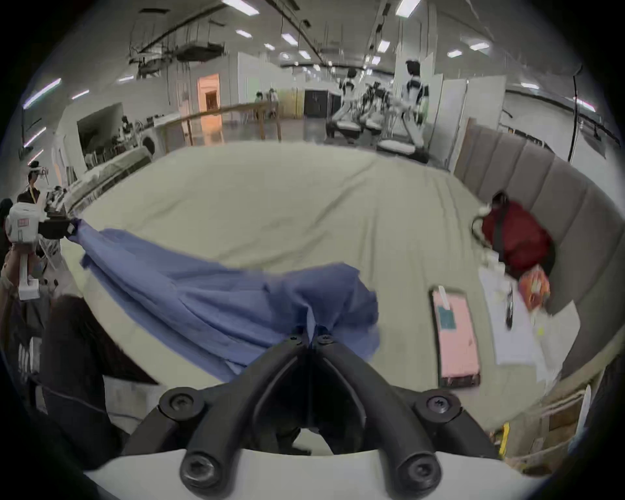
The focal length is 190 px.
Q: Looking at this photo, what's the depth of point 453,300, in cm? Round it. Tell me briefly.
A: 24 centimeters, roughly.
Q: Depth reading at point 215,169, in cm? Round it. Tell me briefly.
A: Roughly 62 centimeters from the viewpoint.
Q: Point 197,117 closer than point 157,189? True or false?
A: False
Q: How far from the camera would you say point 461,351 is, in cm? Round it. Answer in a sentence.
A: The depth is 18 centimeters.
